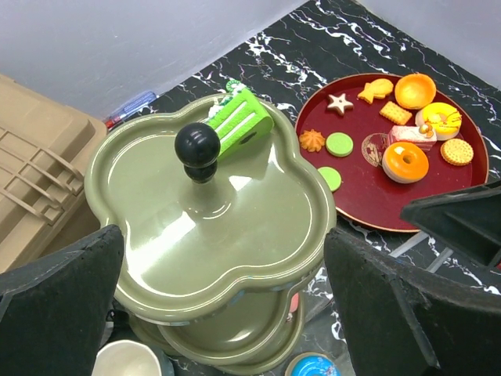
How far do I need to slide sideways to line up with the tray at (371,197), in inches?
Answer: 8.9 inches right
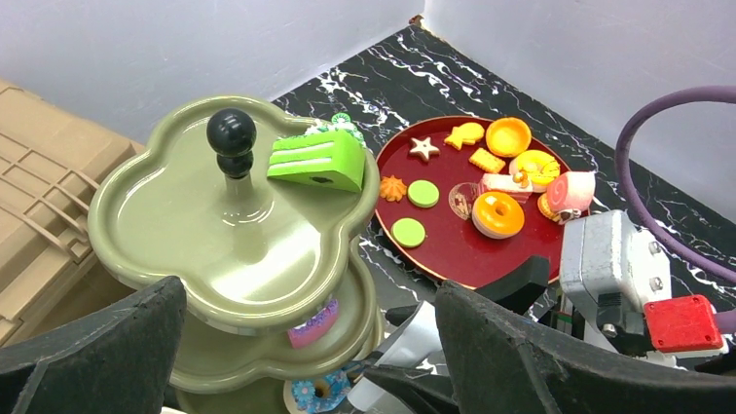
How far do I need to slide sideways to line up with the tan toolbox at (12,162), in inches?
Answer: 10.1 inches left
